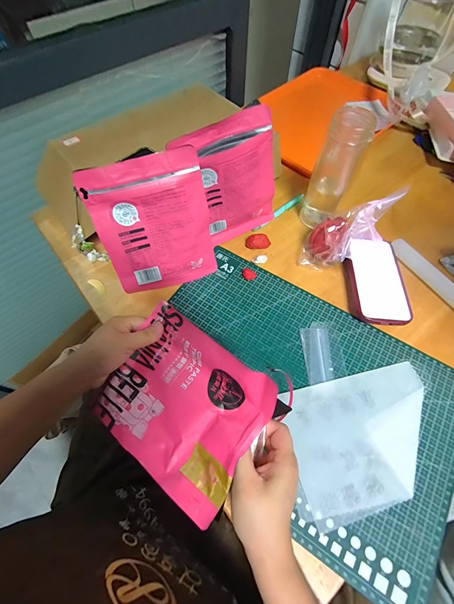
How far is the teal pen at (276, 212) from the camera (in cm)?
54.2
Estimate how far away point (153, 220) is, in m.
0.366
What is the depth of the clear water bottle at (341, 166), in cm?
46.2
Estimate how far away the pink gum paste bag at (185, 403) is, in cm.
30.0
